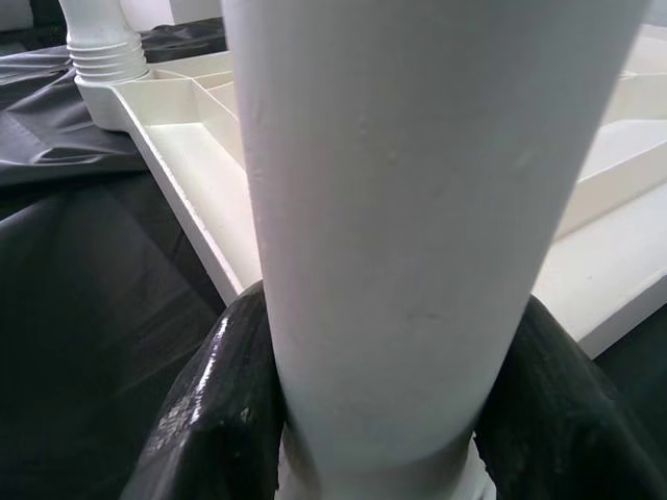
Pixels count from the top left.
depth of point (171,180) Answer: about 199 mm
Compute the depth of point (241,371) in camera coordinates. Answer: about 60 mm
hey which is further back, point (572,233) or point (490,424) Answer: point (572,233)
